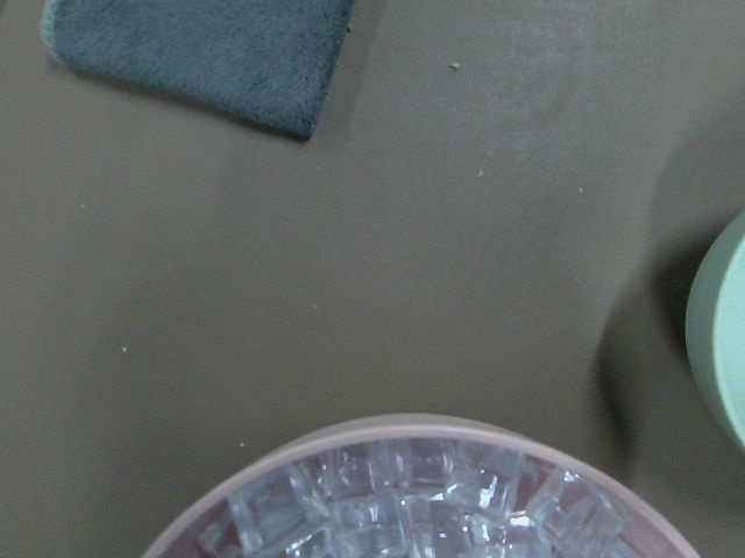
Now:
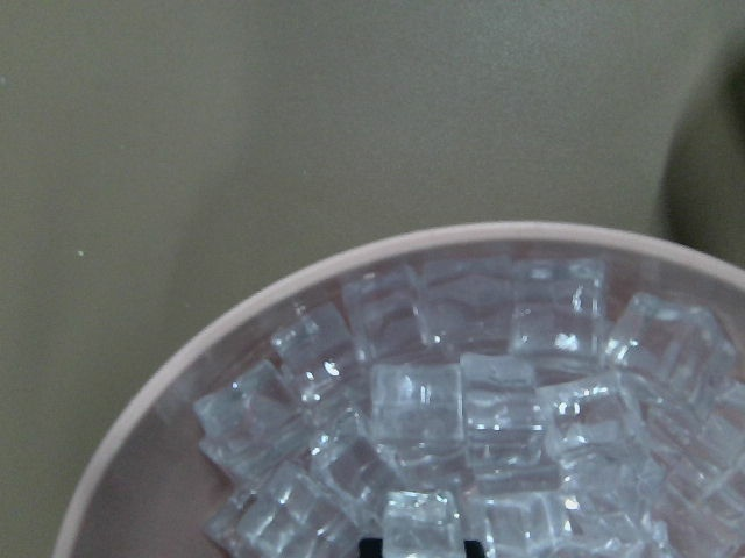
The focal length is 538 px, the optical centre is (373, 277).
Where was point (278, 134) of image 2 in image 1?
[298, 274]
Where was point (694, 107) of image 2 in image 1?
[630, 294]
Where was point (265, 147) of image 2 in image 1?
[286, 283]
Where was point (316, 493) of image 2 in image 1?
out of view
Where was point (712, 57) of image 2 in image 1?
[648, 257]
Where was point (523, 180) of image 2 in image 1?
[489, 335]
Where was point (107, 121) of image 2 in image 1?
[162, 247]
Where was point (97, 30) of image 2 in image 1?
[164, 176]
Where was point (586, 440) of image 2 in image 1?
out of view
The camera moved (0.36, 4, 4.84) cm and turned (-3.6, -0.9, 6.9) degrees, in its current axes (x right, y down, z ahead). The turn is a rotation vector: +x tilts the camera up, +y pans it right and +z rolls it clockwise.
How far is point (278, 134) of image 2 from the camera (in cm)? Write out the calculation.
Match in image 1: (298, 274)
Lens distortion: small
Corrected for the turn = (298, 274) rotated by (3.6, 0.9, -6.9) degrees = (305, 249)
Disparity in y = 249 − 134 = 115 px
Pixels from centre = 249 − 277 = -28 px
Depth = (focal length × move down − pixels from centre × move ahead) ÷ disparity = (538 × 4 − (-28) × 4.84) ÷ 115 = (2152 − (-135.52)) ÷ 115 = 2287.52 ÷ 115 = 19.9 cm
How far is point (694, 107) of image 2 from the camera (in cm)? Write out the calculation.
Match in image 1: (630, 294)
Lens distortion: small
Corrected for the turn = (630, 294) rotated by (3.6, 0.9, -6.9) degrees = (639, 228)
Disparity in y = 228 − 107 = 121 px
Pixels from centre = 228 − 277 = -49 px
Depth = (focal length × move down − pixels from centre × move ahead) ÷ disparity = (538 × 4 − (-49) × 4.84) ÷ 121 = (2152 − (-237.16)) ÷ 121 = 2389.16 ÷ 121 = 19.7 cm
